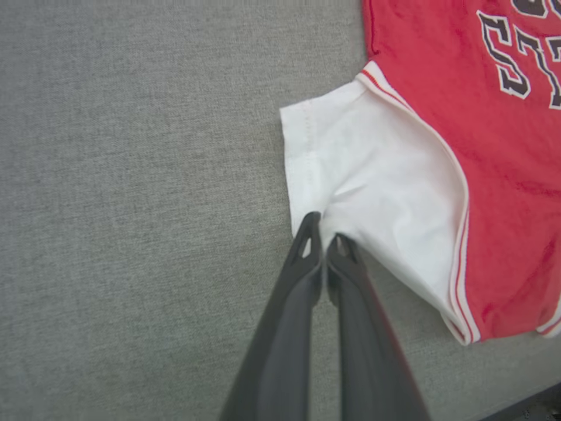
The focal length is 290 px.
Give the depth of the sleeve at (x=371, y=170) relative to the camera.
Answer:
about 148 millimetres
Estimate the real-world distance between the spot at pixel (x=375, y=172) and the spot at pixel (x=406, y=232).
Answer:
about 35 millimetres
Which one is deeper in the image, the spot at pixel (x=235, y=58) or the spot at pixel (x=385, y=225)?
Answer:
the spot at pixel (x=235, y=58)
